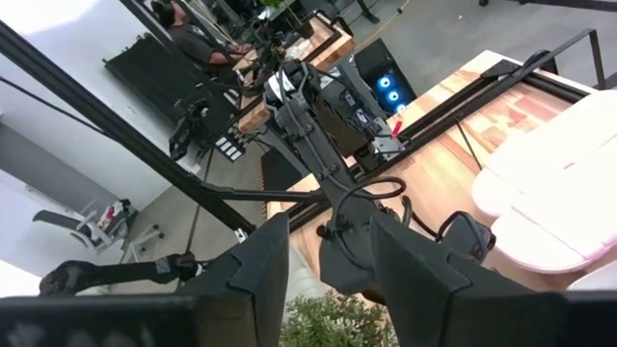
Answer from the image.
Query: The pink slide located at (545, 184): how far in front of the fingers, along the direction the hand points (meters)?
Result: 0.277 metres
Query: how much to nudge the hand left or right for the pink slide located at (545, 184)
Use meters.
Result: right: 0.298 metres
